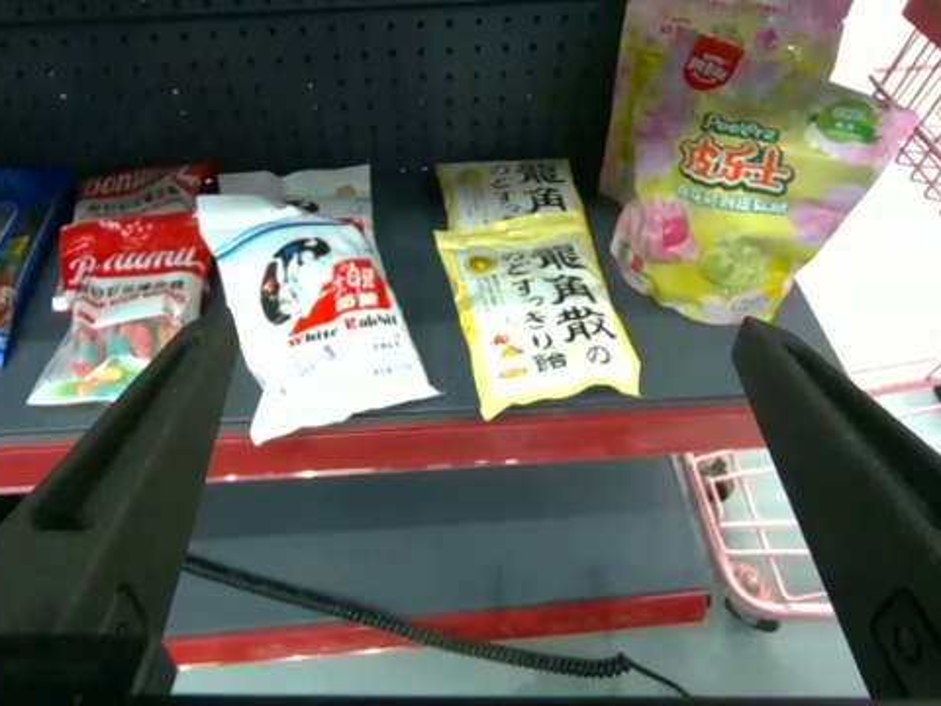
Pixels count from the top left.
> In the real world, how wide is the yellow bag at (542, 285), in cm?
11.8 cm
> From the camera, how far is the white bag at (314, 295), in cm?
46.7 cm
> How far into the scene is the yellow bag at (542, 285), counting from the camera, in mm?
508 mm
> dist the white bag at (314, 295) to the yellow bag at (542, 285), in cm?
17.7 cm
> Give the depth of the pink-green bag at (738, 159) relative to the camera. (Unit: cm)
43.8 cm
